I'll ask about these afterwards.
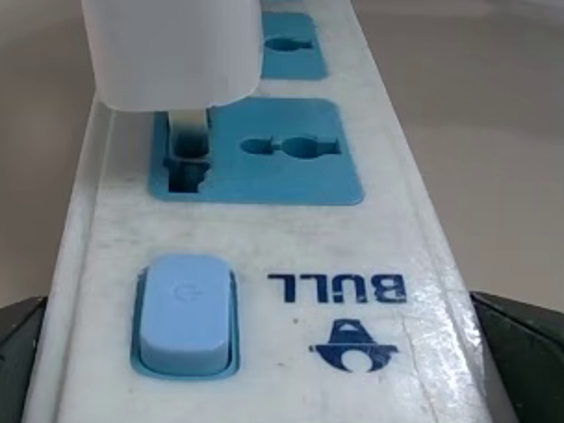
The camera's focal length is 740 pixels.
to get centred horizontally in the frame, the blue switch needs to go right.
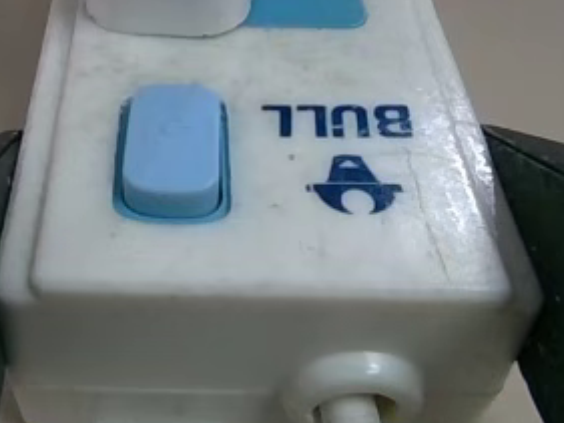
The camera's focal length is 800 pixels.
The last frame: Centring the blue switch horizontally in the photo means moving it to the right.
